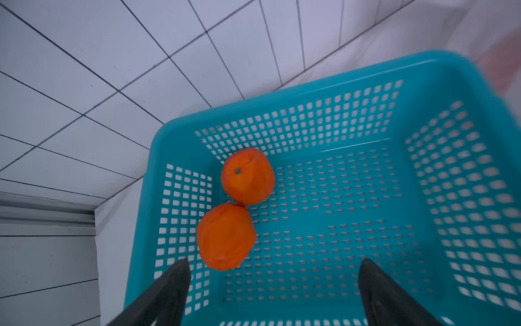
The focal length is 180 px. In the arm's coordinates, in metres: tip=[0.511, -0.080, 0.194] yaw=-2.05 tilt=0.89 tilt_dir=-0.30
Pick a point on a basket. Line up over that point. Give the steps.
Basket: at (310, 84)
Spot straight below the gripper: (296, 254)
Gap right in the image ~ 0.035 m
Gap up in the image ~ 0.160 m
Image right, in the arm's axes = (cos(yaw), sin(yaw)) = (cos(-2.05), sin(-2.05)) = (-0.461, -0.887)
Image up, in the arm's axes = (-sin(yaw), cos(yaw)) = (0.887, -0.461)
Move = gap right * image right + gap up * image up = 0.035 * (-0.461, -0.887) + 0.160 * (0.887, -0.461) = (0.126, -0.105) m
Target = tip + move = (0.511, -0.080) + (0.126, -0.105) = (0.637, -0.185) m
Length of the move = sqrt(0.126**2 + (-0.105)**2) = 0.164 m
Lined up already (within 0.02 m)? 0.164 >= 0.02, so no
